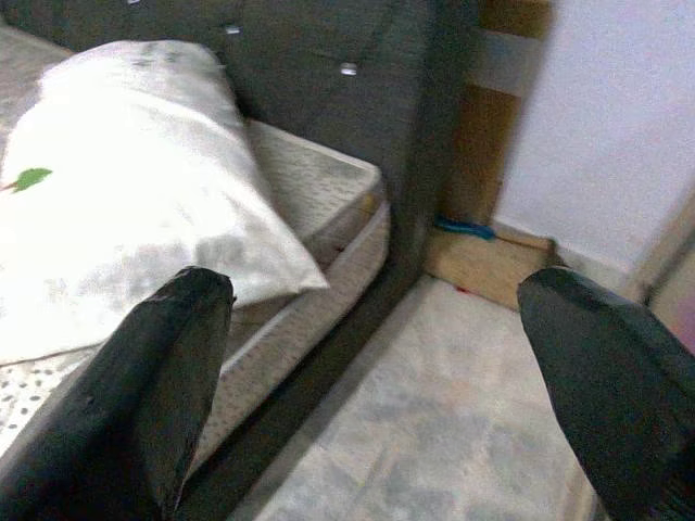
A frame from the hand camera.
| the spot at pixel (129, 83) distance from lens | 60.2 cm. |
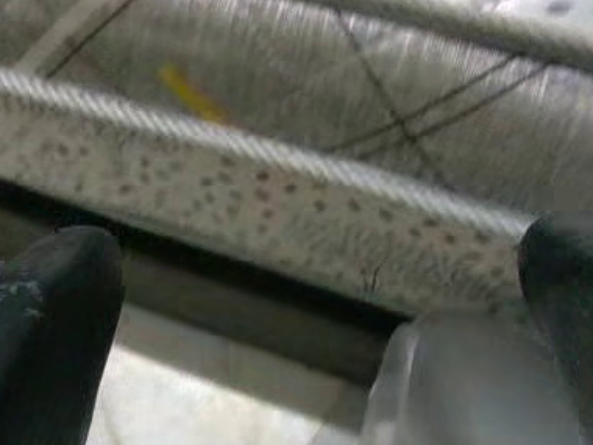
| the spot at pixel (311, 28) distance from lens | 22.0 cm. |
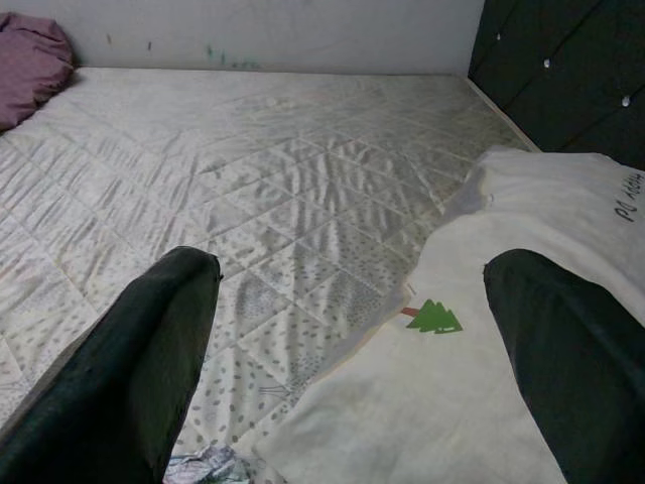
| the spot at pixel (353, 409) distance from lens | 35.8 cm. |
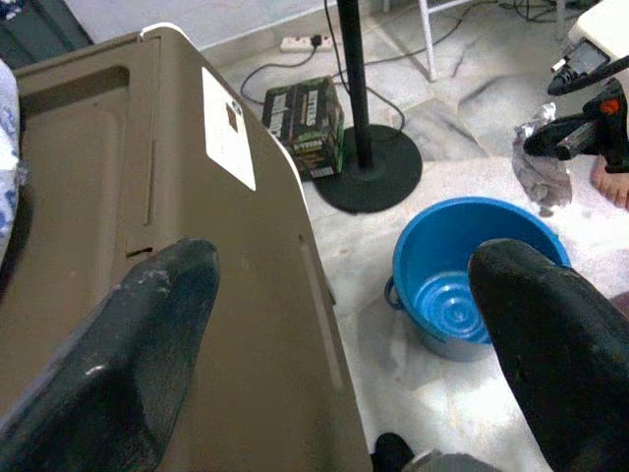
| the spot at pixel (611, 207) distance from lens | 89.0 cm. |
